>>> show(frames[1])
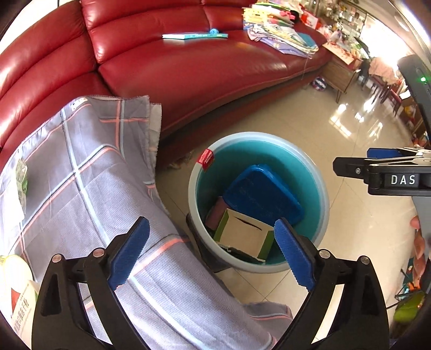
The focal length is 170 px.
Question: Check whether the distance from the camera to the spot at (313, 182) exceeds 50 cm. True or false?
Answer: false

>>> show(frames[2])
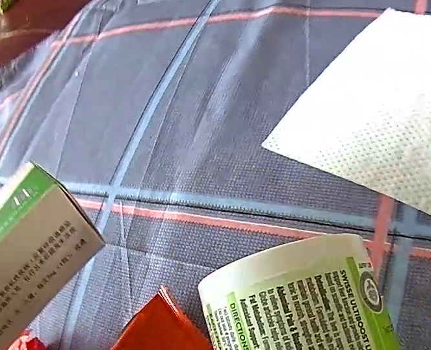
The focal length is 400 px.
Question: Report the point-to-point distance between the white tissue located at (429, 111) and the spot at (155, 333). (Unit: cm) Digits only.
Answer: 16.7

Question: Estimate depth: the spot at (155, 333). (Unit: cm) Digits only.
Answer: 17.6

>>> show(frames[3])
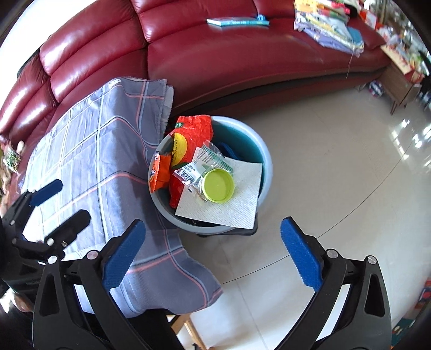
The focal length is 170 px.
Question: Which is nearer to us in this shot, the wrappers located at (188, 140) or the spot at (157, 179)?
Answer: spot at (157, 179)

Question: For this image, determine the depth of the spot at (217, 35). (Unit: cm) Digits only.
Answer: 52.1

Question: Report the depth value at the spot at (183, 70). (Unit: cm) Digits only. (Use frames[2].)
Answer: 28.0

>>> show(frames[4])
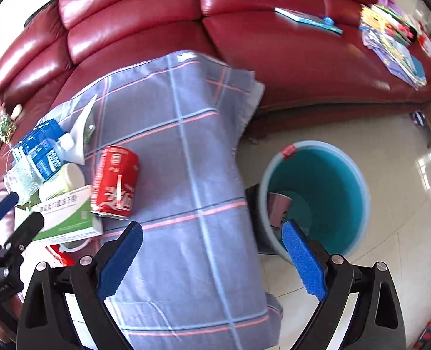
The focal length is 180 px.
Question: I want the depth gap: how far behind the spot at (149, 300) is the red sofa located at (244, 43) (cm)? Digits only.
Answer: 26.9

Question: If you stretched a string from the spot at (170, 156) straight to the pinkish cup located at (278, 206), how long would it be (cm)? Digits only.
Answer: 32.1

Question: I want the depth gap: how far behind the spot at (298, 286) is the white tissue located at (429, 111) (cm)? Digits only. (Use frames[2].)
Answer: 8.3

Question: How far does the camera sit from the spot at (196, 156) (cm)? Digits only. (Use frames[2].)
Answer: 23.5

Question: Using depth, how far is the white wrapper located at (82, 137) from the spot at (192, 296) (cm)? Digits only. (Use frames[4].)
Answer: 30.6

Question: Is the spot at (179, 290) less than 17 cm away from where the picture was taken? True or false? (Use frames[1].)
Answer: true

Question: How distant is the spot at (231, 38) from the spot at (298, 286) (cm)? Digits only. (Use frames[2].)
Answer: 22.9

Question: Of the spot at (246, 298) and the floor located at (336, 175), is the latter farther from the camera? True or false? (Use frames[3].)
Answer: true

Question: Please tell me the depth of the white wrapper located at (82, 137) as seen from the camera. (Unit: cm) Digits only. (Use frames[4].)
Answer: 24.8

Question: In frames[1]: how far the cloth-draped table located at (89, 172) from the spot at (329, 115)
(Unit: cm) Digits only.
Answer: 154.1

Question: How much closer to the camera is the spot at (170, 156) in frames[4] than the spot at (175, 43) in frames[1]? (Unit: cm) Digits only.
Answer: 28.7

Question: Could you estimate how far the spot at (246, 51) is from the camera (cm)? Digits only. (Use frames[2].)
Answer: 26.4

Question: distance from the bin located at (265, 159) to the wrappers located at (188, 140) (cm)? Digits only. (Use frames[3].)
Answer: 15.0

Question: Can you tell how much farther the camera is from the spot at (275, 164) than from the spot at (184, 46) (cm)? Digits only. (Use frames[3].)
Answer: 19.7

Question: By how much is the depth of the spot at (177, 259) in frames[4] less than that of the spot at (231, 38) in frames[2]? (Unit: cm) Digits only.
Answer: 7.1

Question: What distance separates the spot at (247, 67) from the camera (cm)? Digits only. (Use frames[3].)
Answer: 46.7

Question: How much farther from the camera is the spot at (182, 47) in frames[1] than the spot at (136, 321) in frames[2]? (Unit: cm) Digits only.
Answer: 33.1

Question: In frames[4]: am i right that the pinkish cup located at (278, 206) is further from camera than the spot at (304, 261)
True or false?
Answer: true

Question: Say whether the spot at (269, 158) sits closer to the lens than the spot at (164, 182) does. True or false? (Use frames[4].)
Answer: false

